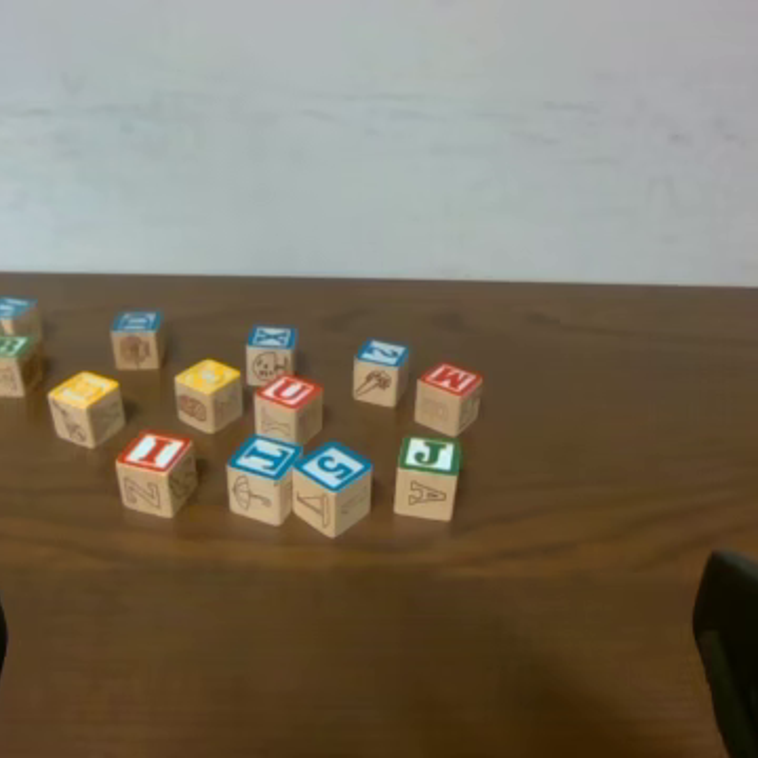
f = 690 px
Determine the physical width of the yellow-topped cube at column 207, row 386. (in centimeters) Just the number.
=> 3.7
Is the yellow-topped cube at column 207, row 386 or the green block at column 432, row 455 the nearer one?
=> green block
